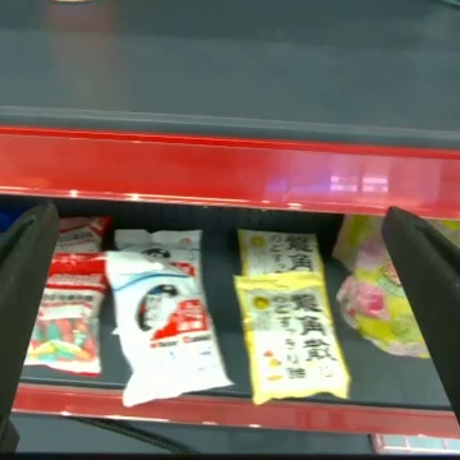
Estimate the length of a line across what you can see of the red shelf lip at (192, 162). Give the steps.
Real size ~ 3.8 cm
Edges: (191, 203), (194, 137)
Apparent size = sqrt((194 - 191)**2 + (203 - 137)**2) = 66 px
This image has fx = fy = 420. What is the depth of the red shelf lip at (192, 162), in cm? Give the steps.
Depth = focal length * real size / apparent size = 420 * 3.8 / 66 = 24.2 cm
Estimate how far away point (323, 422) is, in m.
0.55
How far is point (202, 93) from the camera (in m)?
0.26
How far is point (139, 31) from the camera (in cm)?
32.9
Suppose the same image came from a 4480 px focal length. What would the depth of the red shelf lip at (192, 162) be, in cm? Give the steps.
Depth = focal length * real size / apparent size = 4480 * 3.8 / 66 = 257.9 cm
